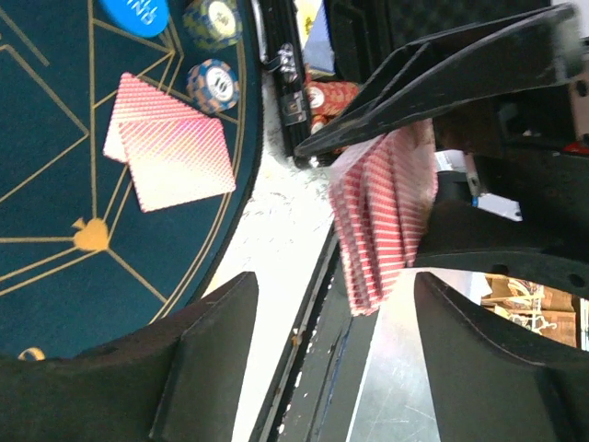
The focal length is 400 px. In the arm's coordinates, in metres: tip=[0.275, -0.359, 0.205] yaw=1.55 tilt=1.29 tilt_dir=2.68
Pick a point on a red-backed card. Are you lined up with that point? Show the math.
Red-backed card: at (177, 156)
Where the gripper would land if lowered vertically: (98, 282)
Offset right in the image: about 0.046 m
Offset up in the image: about 0.099 m
Image right, in the arm's axes = (cos(yaw), sin(yaw)) = (cos(1.55), sin(1.55)) = (0.021, 1.000)
Image up, in the arm's axes = (-sin(yaw), cos(yaw)) = (-1.000, 0.021)
Move = offset right * image right + offset up * image up = 0.046 * (0.021, 1.000) + 0.099 * (-1.000, 0.021) = (-0.098, 0.048) m
New position = tip + move = (0.275, -0.359) + (-0.098, 0.048) = (0.177, -0.311) m
Distance to move = sqrt((-0.098)^2 + 0.048^2) = 0.109 m
Lined up (within 0.02 m)? 0.109 >= 0.02, so no
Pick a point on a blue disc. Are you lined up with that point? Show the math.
Blue disc: at (139, 20)
Where the gripper would land if lowered vertically: (98, 282)
Offset right in the image: about 0.003 m
Offset up in the image: about 0.186 m
Image right, in the arm's axes = (cos(yaw), sin(yaw)) = (cos(1.55), sin(1.55)) = (0.021, 1.000)
Image up, in the arm's axes = (-sin(yaw), cos(yaw)) = (-1.000, 0.021)
Move = offset right * image right + offset up * image up = 0.003 * (0.021, 1.000) + 0.186 * (-1.000, 0.021) = (-0.186, 0.007) m
New position = tip + move = (0.275, -0.359) + (-0.186, 0.007) = (0.089, -0.352) m
Distance to move = sqrt((-0.186)^2 + 0.007^2) = 0.186 m
Lined up (within 0.02 m)? 0.186 >= 0.02, so no
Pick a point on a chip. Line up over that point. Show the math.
Chip: at (213, 83)
Where the gripper would land if lowered vertically: (98, 282)
Offset right in the image: about 0.062 m
Offset up in the image: about 0.161 m
Image right, in the arm's axes = (cos(yaw), sin(yaw)) = (cos(1.55), sin(1.55)) = (0.021, 1.000)
Image up, in the arm's axes = (-sin(yaw), cos(yaw)) = (-1.000, 0.021)
Move = offset right * image right + offset up * image up = 0.062 * (0.021, 1.000) + 0.161 * (-1.000, 0.021) = (-0.160, 0.065) m
New position = tip + move = (0.275, -0.359) + (-0.160, 0.065) = (0.115, -0.294) m
Distance to move = sqrt((-0.160)^2 + 0.065^2) = 0.173 m
Lined up to begin with (within 0.02 m)? 0.173 >= 0.02, so no
